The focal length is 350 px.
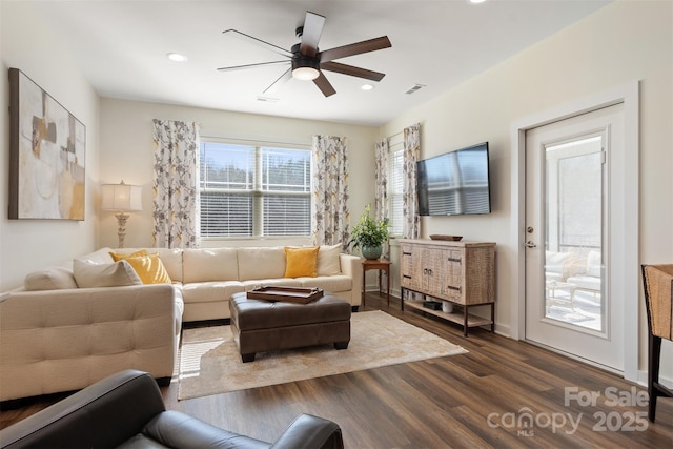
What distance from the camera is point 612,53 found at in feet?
8.73

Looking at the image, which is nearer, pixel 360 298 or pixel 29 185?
pixel 29 185

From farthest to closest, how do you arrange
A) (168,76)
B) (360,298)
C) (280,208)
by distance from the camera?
(280,208) → (360,298) → (168,76)

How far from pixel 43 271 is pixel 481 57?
4082mm

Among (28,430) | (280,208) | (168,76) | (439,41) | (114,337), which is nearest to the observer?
(28,430)

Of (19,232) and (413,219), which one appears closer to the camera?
(19,232)

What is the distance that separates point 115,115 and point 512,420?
5410mm

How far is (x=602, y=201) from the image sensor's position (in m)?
2.80

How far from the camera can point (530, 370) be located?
2711mm

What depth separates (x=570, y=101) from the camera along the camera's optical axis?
2965 mm

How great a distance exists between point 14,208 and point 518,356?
13.1ft

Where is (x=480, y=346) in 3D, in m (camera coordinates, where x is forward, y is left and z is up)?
(3.26, -1.33, -1.13)

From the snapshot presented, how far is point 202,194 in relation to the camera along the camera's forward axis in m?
5.18

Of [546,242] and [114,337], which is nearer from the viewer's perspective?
[114,337]

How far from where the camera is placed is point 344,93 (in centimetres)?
446

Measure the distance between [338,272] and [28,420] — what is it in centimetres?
391

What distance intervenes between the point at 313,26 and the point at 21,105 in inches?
83.1

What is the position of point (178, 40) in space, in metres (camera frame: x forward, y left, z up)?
(3.16, 1.42, 1.66)

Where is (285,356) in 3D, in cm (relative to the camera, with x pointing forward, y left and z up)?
(301, 44, -114)

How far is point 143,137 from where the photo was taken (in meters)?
4.79

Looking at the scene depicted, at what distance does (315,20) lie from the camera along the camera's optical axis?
2.40 meters

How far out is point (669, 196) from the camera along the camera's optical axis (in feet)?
7.66

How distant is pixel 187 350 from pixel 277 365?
0.93m
